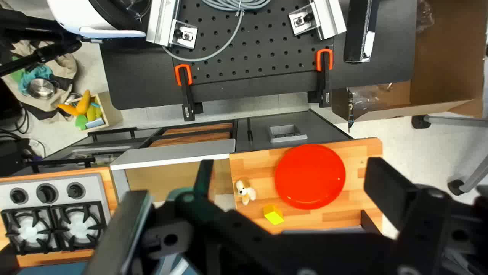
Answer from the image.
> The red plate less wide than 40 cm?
yes
